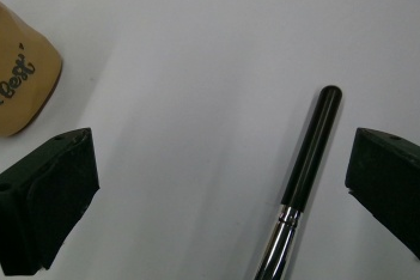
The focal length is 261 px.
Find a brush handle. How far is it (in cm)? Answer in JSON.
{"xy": [309, 167], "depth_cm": 13.8}
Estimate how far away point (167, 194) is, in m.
0.154
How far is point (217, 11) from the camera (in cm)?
18.9
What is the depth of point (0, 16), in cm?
14.6
